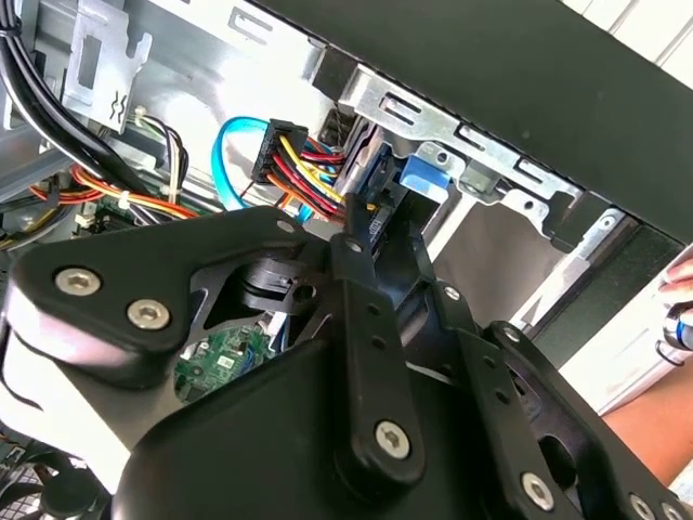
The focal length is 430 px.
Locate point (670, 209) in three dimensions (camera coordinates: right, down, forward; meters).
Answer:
(0.101, -0.015, 0.131)

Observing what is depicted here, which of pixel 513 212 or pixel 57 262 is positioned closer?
pixel 57 262

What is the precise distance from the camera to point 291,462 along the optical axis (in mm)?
62

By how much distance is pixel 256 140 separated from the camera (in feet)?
0.985

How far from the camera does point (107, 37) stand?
0.713 feet

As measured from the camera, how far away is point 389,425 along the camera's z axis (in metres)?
0.066

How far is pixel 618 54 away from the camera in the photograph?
0.366 feet

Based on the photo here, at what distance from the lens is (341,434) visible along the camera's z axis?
0.217ft

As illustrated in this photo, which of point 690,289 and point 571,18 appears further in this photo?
point 690,289

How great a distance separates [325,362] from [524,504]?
39 millimetres

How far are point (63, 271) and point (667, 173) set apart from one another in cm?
15.5

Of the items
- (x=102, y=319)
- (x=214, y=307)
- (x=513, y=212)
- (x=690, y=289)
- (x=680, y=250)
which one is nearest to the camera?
(x=102, y=319)

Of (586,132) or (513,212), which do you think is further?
(513,212)

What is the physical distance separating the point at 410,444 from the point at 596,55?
110mm

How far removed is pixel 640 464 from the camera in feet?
0.292

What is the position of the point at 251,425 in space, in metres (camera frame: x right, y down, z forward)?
(-0.014, 0.025, 0.064)

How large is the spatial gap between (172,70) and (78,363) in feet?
0.872

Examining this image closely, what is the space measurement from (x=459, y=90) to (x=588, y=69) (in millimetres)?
34

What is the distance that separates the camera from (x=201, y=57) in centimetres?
27.5

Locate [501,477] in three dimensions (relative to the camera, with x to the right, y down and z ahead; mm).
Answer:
(25, 35, 67)

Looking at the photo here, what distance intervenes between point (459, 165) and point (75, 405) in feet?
0.404

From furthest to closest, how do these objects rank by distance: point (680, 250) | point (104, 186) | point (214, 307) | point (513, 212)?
point (513, 212) → point (104, 186) → point (680, 250) → point (214, 307)

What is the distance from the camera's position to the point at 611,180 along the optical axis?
12.8 centimetres
